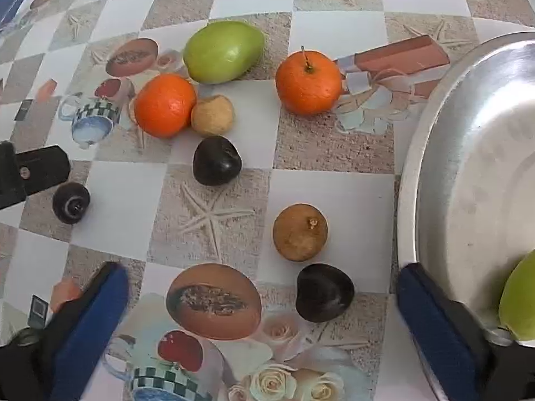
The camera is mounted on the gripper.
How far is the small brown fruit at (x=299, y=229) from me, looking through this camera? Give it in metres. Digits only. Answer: 0.149
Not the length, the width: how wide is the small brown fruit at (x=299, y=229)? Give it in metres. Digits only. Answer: 0.026
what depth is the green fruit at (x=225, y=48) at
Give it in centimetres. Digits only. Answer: 19.3
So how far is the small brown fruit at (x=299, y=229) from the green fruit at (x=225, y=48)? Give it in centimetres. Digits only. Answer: 11.4
